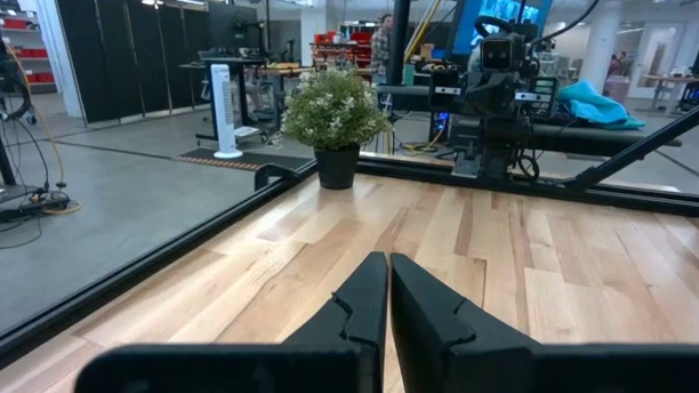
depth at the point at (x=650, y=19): 3.02 m
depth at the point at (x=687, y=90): 2.99 m
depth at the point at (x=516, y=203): 0.50 m
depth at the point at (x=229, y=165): 2.87 m
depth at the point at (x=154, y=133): 3.80 m
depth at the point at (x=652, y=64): 3.10 m
